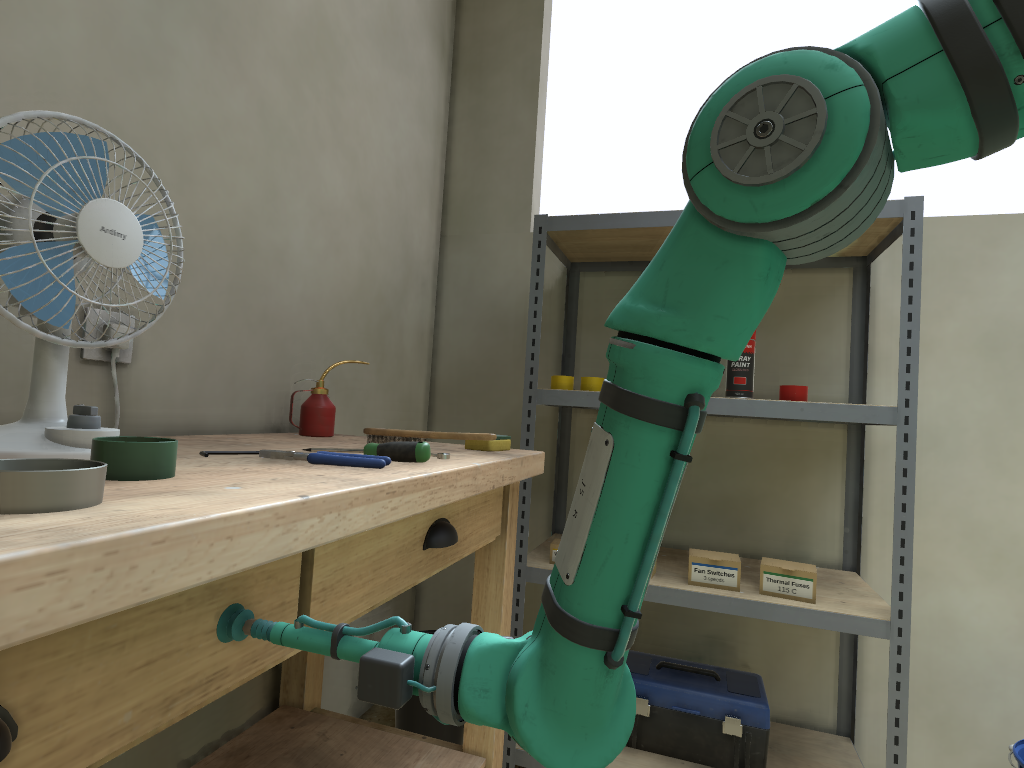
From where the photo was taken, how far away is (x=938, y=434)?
5.330 feet

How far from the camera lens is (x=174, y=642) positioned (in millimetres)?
456

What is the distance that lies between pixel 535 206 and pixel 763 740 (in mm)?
1744

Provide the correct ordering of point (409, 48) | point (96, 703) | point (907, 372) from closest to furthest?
point (96, 703), point (907, 372), point (409, 48)

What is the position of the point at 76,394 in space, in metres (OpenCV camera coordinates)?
(-0.699, 0.017, 0.926)

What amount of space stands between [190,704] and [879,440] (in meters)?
1.789

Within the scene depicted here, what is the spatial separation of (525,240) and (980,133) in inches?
71.48

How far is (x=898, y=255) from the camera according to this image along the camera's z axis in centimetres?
168.3

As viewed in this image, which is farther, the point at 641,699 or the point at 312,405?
the point at 641,699

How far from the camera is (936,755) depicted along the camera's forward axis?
1580 mm

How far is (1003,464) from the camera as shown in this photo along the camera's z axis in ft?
5.164

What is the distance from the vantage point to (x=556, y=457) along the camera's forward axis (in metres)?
1.922

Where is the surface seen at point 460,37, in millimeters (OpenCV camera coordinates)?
(-194, -1307, 2177)

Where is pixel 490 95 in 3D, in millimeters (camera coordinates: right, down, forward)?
(-79, -1062, 2123)

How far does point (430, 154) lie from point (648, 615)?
5.660ft

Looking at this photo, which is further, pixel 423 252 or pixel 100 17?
pixel 423 252

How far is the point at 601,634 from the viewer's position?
371 millimetres

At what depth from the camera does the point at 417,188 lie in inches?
77.49

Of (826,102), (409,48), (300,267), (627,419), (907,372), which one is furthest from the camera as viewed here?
(409,48)

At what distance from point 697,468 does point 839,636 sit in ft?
1.994

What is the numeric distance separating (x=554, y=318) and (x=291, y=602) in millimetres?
1523

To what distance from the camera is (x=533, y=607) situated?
1954 mm
